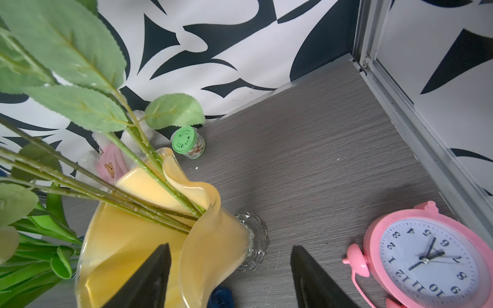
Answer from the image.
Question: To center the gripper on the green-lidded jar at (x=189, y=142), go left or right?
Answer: From what I can see, left.

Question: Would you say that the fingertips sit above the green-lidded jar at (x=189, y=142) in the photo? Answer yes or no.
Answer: No.

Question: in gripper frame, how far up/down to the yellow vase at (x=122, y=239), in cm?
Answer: It's 5.9cm down in the gripper's frame.

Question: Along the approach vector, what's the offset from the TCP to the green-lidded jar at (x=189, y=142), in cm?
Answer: Something like 31.4cm.

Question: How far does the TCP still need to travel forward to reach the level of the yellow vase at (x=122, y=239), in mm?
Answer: About 56mm along the axis.

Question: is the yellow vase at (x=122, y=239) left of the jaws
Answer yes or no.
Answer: Yes

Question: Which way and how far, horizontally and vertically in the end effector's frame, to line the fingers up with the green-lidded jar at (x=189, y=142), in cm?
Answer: You'd move 11.7cm left and 7.0cm down.

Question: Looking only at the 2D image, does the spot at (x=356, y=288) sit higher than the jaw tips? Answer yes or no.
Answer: No.

